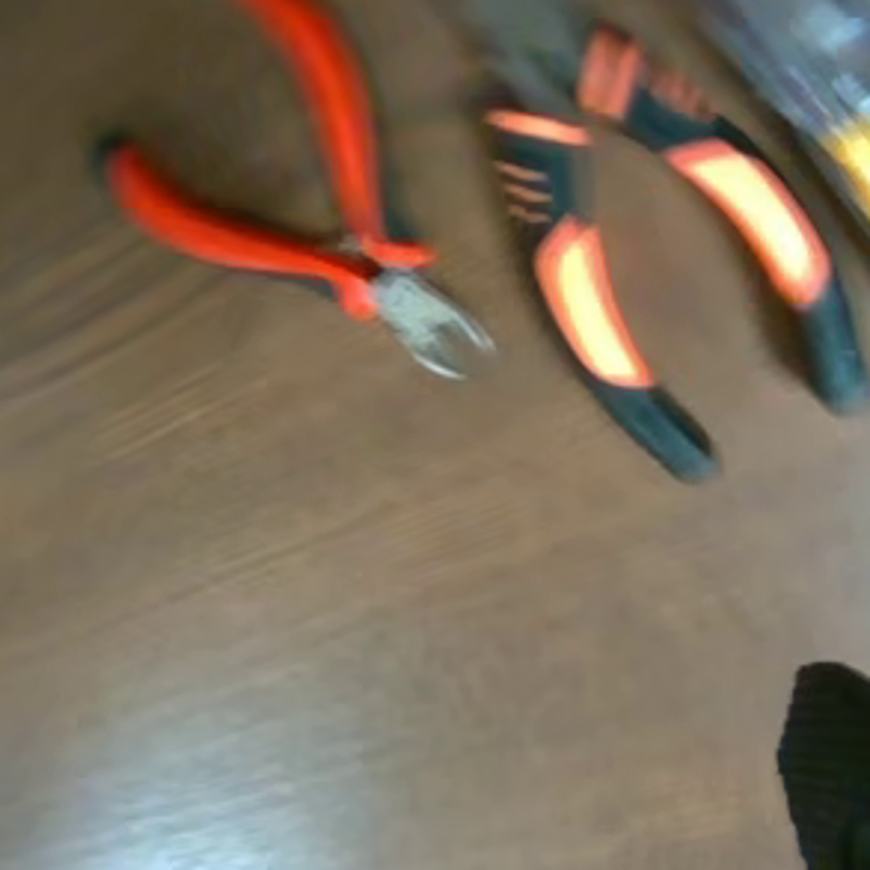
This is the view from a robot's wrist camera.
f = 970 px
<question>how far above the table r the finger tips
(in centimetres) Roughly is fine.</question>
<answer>15 centimeters</answer>
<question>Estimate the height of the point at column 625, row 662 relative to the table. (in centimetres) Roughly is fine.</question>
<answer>0 centimeters</answer>
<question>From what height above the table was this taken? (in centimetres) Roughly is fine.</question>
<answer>23 centimeters</answer>
